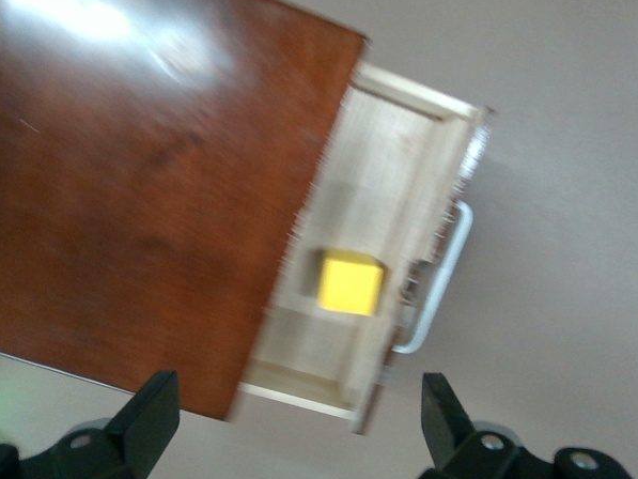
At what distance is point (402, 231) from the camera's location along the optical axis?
419mm

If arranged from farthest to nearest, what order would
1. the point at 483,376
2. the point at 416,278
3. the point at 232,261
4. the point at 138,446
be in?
the point at 483,376 → the point at 416,278 → the point at 232,261 → the point at 138,446

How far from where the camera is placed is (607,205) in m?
0.551

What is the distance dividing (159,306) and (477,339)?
1.441 feet

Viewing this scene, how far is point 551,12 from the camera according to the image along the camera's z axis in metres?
0.503

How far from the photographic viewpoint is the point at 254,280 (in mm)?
344

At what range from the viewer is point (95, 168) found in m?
0.324

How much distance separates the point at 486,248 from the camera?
55.9cm

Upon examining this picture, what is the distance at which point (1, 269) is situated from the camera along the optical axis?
0.339 meters

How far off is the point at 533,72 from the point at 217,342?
0.495 meters

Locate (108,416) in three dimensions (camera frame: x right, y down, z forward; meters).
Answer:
(-0.305, 0.256, 0.601)

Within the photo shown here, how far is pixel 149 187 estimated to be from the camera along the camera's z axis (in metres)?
0.328

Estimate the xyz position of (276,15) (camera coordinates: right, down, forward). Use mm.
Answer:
(-32, -166, 305)

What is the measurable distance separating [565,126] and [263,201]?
1.418ft

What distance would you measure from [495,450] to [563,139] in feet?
1.789

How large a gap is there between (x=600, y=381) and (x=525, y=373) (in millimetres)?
116

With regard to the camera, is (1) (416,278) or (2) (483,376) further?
(2) (483,376)

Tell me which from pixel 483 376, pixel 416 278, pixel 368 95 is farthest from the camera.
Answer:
pixel 483 376

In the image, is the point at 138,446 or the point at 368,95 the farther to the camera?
the point at 368,95

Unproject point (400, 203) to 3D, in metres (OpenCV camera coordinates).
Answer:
(0.084, -0.037, 0.429)

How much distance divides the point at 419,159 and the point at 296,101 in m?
0.159

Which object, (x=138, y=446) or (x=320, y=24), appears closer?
(x=138, y=446)

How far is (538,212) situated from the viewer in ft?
1.807
